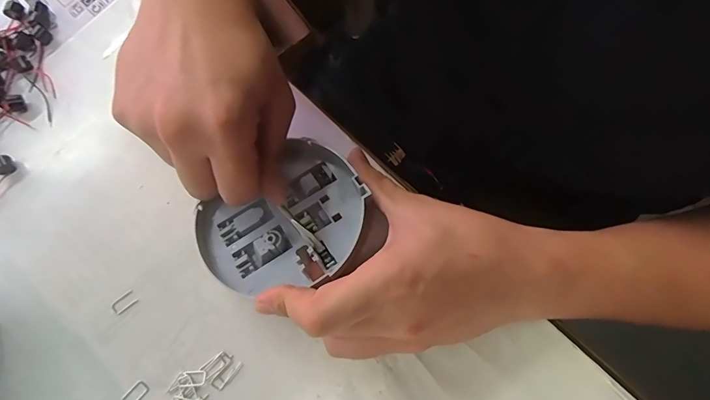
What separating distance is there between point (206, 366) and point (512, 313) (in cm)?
18.9

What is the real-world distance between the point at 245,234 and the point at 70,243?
0.411 ft

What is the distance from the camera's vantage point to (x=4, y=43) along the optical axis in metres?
0.29

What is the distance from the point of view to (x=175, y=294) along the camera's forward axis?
0.26m

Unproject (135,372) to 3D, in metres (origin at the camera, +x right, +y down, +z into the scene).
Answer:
(-0.138, 0.109, 0.250)

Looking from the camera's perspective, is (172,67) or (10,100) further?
(10,100)

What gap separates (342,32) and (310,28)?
6.1 cm

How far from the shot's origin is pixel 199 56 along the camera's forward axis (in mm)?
193

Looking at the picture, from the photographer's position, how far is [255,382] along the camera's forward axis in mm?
248

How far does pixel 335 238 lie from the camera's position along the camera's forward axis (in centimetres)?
24.3

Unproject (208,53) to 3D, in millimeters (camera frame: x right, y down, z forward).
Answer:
(-71, -71, 193)

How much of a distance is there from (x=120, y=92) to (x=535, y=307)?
0.838 feet

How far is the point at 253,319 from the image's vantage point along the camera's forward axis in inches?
10.10

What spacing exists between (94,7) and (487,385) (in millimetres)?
401

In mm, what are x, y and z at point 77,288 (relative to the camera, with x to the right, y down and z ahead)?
(-182, 59, 261)

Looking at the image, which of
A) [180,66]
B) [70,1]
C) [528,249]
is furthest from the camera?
[70,1]

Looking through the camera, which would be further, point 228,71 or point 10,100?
point 10,100

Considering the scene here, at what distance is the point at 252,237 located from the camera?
0.25 m

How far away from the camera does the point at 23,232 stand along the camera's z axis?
0.893ft

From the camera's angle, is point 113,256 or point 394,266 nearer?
point 394,266

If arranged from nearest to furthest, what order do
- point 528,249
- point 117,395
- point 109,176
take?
point 528,249
point 117,395
point 109,176

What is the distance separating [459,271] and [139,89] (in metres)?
0.19

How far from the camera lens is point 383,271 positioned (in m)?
0.19
